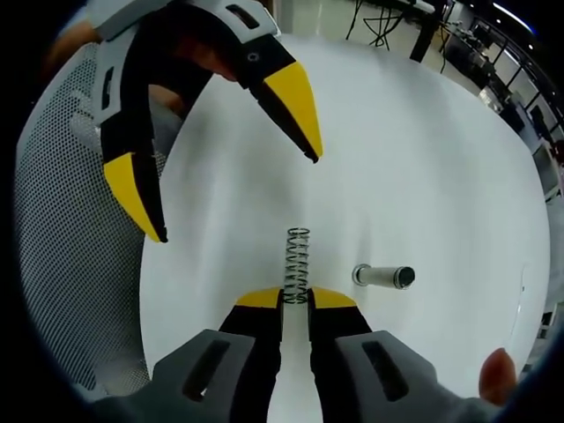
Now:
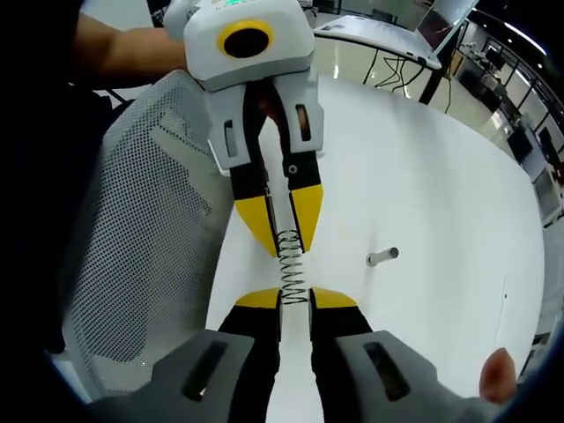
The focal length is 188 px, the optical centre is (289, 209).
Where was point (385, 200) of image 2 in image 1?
[379, 171]
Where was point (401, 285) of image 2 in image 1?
[408, 306]
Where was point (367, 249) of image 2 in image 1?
[353, 255]
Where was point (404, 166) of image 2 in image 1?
[402, 123]
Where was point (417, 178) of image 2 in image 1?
[421, 140]
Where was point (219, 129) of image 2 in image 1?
moved
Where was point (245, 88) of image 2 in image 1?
moved
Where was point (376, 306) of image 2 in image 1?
hidden
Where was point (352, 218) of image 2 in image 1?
[324, 203]
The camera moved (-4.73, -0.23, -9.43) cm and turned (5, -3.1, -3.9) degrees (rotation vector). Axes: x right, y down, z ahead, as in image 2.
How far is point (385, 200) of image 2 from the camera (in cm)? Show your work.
Match in image 1: (379, 171)
Lens distortion: too large to triangulate
Depth by eye ≈ 24.3 cm
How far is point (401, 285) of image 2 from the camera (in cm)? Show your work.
Match in image 1: (408, 306)
Lens distortion: too large to triangulate
Depth by eye ≈ 19.6 cm
